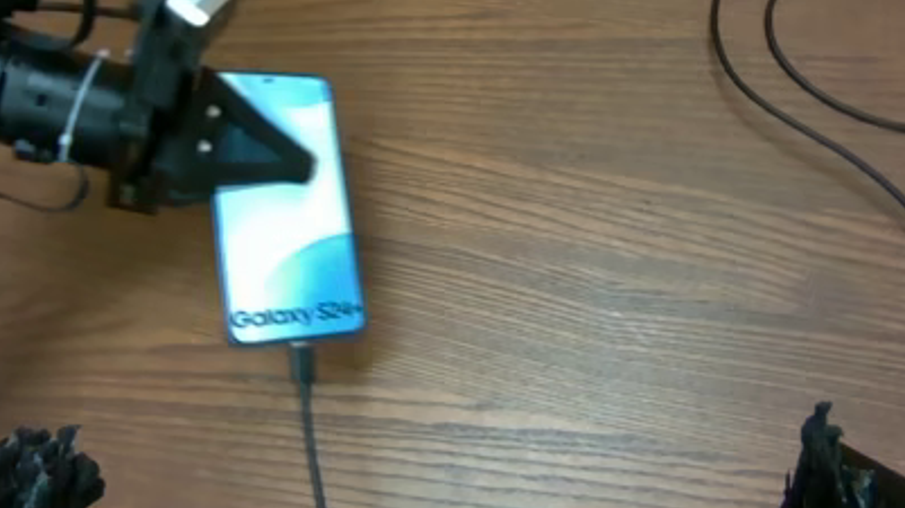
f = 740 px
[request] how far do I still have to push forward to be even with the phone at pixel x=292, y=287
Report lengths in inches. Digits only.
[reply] 10.5
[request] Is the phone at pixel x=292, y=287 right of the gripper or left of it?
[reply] left
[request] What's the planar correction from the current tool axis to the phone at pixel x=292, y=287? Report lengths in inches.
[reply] left: 3.2, down: 5.2
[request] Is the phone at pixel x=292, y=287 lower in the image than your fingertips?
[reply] no
